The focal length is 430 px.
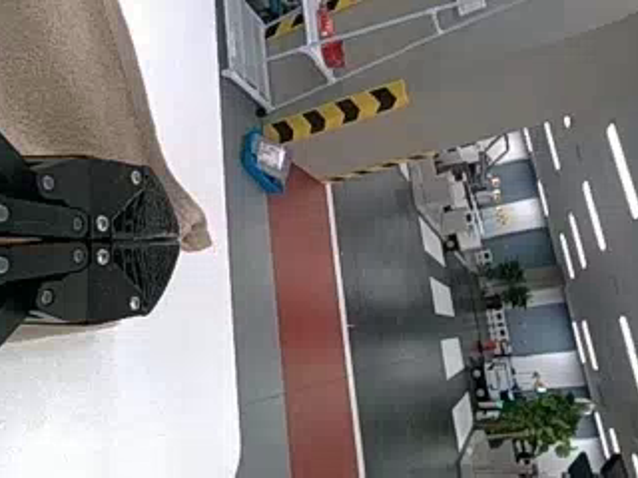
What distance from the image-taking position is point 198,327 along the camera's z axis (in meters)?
0.399

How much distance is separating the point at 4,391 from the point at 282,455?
1.897 metres

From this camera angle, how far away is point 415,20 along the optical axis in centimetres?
209.8

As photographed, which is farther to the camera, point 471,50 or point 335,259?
point 335,259

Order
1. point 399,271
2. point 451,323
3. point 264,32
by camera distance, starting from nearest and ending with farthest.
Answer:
point 264,32
point 399,271
point 451,323

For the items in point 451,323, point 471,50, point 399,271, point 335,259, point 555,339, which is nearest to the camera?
point 471,50

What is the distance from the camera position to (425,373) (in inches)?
191.28

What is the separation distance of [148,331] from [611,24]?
213.8 cm

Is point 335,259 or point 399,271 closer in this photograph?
point 335,259

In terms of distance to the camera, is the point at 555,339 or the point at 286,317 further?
the point at 555,339

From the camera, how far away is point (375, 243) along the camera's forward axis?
4.040 m

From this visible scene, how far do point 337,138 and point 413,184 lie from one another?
4.350m

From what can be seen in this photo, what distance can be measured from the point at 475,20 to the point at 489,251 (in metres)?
12.115

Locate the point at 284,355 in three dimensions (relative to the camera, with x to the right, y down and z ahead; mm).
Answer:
(-171, 572, 2129)

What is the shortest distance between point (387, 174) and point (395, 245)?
92.5 cm

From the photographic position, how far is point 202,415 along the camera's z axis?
0.380 m

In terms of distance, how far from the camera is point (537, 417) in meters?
7.573

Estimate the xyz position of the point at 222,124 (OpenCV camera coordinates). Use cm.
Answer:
(-45.4, -53.9, 203.3)

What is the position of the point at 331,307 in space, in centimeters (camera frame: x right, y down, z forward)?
(8.4, 44.3, 279.9)

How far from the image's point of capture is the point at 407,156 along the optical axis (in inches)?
107.03

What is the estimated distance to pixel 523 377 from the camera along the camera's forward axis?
12.972 meters

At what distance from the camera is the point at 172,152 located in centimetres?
41.6

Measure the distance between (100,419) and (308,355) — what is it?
83.61 inches
